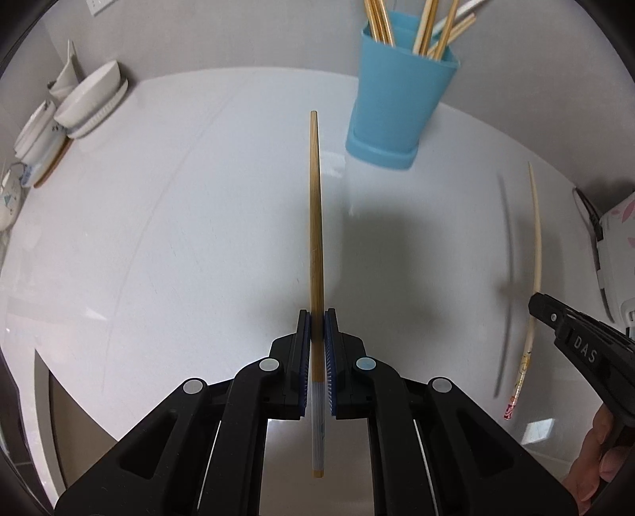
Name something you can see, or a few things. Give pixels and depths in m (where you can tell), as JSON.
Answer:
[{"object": "chopsticks", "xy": [420, 28]}, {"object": "blue holder", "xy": [397, 99], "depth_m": 0.145}, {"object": "dishes", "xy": [59, 118]}, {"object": "pale chopstick", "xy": [537, 258]}]

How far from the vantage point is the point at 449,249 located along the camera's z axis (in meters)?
0.20

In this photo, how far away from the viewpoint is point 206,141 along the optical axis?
232 mm

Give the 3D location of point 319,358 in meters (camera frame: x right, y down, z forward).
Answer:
(0.002, 0.048, 0.112)

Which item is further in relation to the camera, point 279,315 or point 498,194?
point 498,194

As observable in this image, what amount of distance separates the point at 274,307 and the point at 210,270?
0.06 metres

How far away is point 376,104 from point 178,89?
1.099ft

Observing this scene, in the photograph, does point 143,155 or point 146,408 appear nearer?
point 146,408

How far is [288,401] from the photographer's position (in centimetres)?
6.3

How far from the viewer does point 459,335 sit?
0.17 metres

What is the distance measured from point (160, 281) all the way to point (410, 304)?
211mm

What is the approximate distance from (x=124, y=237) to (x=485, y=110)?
0.48m

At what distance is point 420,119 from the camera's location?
0.522 ft

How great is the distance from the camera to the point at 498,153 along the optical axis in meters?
0.24

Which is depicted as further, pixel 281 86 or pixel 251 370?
pixel 281 86

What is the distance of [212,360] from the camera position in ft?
0.54

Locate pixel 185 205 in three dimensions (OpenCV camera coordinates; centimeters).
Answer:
(-12.5, -5.4, 20.6)

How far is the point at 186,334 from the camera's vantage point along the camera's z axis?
0.17 meters
